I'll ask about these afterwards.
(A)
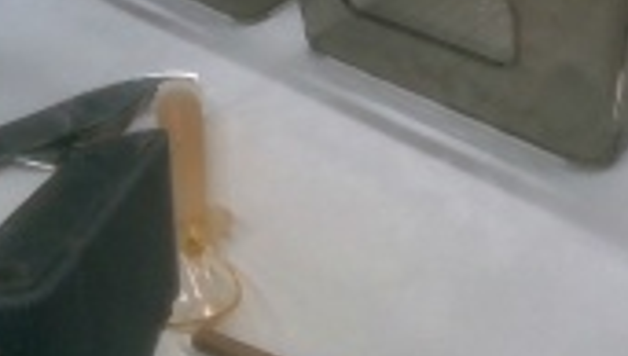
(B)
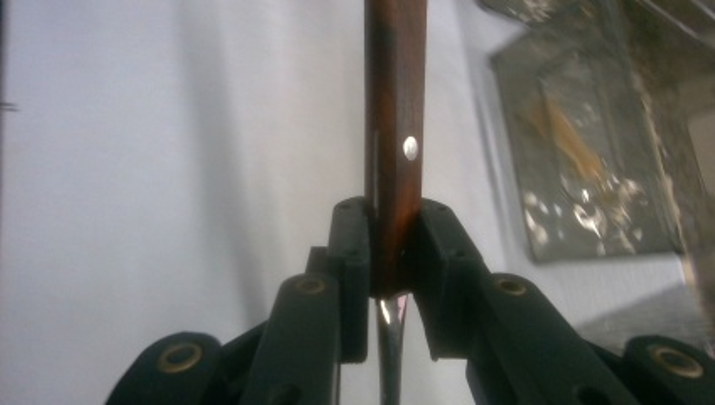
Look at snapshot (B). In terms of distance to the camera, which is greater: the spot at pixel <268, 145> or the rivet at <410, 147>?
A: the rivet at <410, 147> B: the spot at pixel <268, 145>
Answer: B: the spot at pixel <268, 145>
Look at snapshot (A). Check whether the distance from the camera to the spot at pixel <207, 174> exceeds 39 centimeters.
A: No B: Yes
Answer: A: No
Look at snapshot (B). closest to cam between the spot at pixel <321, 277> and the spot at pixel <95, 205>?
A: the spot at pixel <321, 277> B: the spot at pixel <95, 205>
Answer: A: the spot at pixel <321, 277>
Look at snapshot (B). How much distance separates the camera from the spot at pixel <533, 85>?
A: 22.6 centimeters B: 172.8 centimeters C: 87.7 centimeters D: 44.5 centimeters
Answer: A: 22.6 centimeters
